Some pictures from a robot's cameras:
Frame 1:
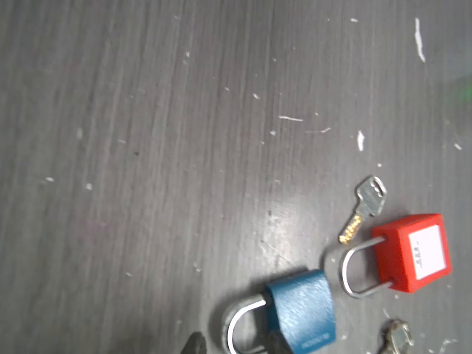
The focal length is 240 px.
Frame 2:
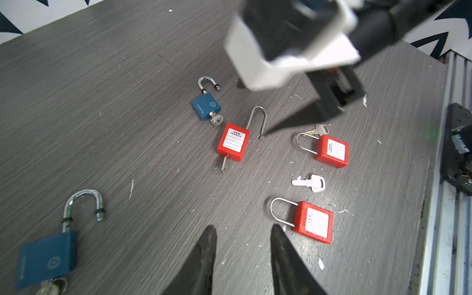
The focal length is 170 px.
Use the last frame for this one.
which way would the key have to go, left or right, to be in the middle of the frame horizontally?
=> left
